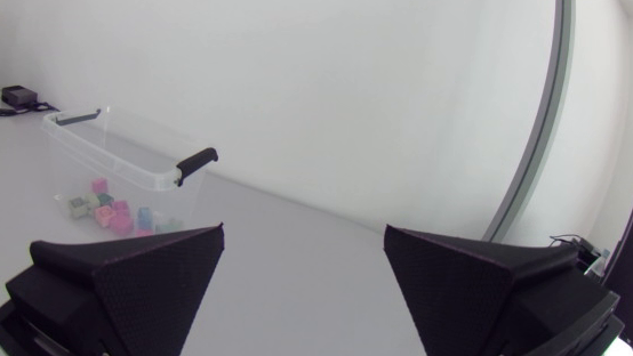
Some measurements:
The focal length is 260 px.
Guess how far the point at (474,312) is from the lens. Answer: 0.049m.
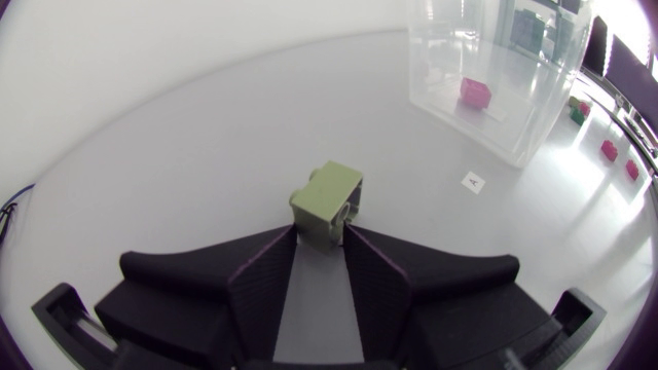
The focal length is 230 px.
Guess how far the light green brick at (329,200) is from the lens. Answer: 0.094m.
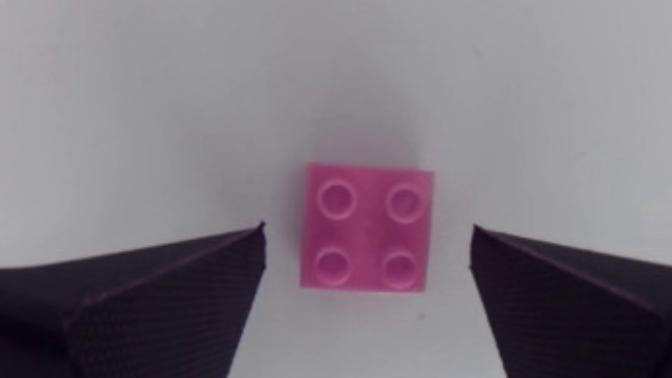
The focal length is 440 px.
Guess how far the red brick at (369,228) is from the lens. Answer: 0.105m.
